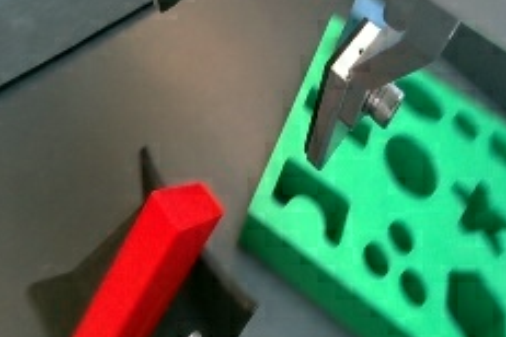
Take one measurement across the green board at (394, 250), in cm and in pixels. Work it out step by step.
True size ≈ 24.5 cm
Endpoints: (348, 327), (482, 109)
Size in pixels = √((482 - 348)² + (327 - 109)²) = 256 px
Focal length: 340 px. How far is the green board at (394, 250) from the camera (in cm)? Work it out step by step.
Distance from the camera = focal length · true size / size in pixels = 340 · 24.5 / 256 = 32.5 cm
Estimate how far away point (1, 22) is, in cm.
34.1
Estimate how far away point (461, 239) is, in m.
0.297
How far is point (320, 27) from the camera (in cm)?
47.6
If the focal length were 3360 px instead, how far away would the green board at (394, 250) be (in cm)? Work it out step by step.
Distance from the camera = focal length · true size / size in pixels = 3360 · 24.5 / 256 = 321.6 cm
